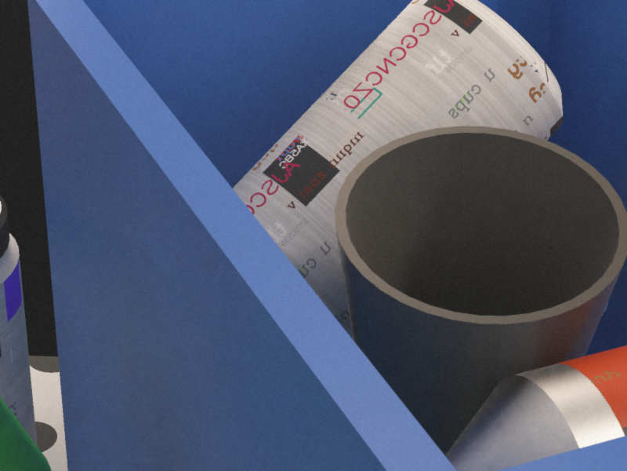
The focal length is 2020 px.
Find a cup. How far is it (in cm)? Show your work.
Pixel: (474, 257)
Endpoints: (394, 139), (554, 363)
Size in the image = sqrt((554 - 394)**2 + (363 - 139)**2) = 275 px
Actual size ~ 8.0 cm
Distance from the camera = focal length * actual size / size in the image = 2020 * 8.0 / 275 = 58.8 cm
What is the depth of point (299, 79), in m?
0.691
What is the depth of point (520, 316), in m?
0.521
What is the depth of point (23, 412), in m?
0.765
